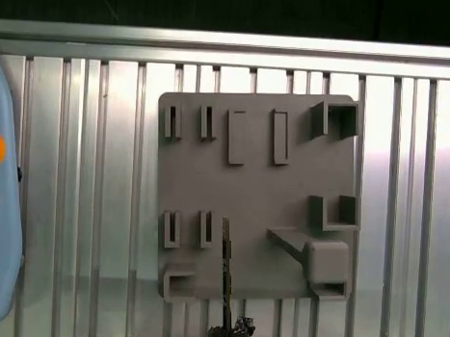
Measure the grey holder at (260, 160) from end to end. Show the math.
Actual size ≈ 21.5 cm
Edge pixels: (257, 297), (259, 94)
Apparent size = √((259 − 257)² + (297 − 94)²) = 203 px
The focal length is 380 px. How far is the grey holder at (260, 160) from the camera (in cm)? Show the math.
Depth = focal length × actual size ÷ apparent size = 380 × 21.5 ÷ 203 = 40.2 cm
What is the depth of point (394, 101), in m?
0.412
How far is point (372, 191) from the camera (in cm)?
41.1
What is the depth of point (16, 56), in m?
0.397
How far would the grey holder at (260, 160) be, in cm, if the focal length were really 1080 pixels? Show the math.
Depth = focal length × actual size ÷ apparent size = 1080 × 21.5 ÷ 203 = 114.4 cm
